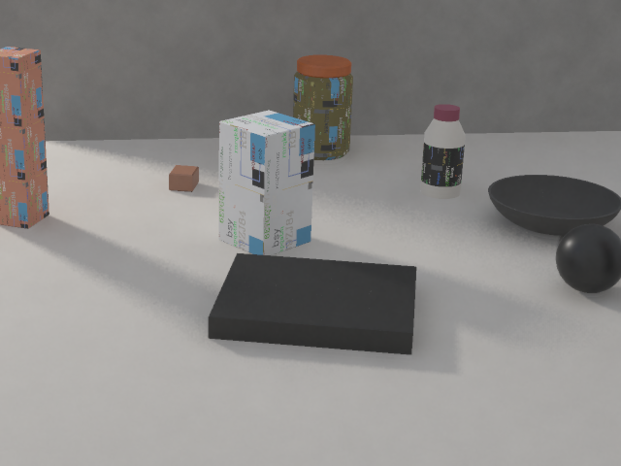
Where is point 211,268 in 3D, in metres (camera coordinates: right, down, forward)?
(-0.098, 0.035, 1.104)

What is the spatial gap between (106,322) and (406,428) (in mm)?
299

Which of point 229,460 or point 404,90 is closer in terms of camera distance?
point 229,460

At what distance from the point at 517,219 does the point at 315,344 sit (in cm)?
34.8

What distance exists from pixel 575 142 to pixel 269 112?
573 millimetres

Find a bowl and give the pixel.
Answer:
(553, 202)

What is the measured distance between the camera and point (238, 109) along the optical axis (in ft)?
5.137

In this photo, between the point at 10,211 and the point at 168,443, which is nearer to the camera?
the point at 168,443

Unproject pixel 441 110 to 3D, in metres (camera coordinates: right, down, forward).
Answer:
(0.151, -0.142, 1.293)

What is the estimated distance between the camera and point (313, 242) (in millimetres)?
1179

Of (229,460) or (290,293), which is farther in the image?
(290,293)

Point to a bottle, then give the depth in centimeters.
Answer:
(442,154), 130.1 centimeters

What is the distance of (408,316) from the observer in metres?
0.968

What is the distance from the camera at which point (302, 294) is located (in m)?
1.002

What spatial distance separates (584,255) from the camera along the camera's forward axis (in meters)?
1.044

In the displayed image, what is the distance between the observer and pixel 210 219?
1229 millimetres

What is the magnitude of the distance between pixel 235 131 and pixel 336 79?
324mm

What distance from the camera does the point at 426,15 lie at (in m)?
1.564

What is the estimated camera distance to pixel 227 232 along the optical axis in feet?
3.812
